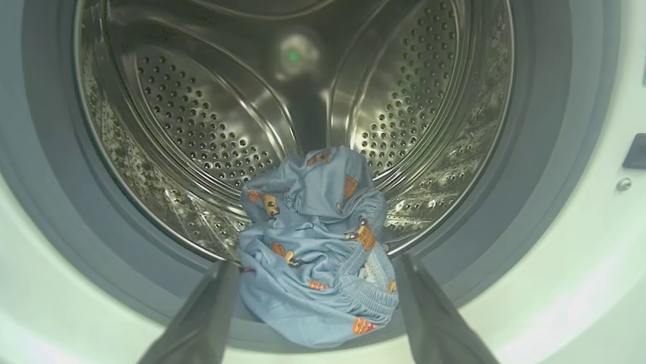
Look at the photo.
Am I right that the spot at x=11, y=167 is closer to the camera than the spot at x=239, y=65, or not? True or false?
true
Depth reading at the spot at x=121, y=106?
around 20.6 inches
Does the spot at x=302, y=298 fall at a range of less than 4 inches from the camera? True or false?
false
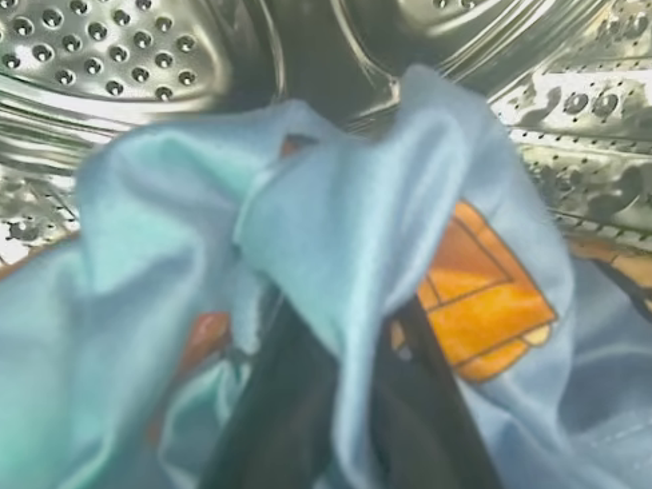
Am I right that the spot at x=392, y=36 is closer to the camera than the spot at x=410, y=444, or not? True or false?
false
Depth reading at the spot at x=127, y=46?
around 14.0 inches
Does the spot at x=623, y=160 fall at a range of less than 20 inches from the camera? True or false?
true
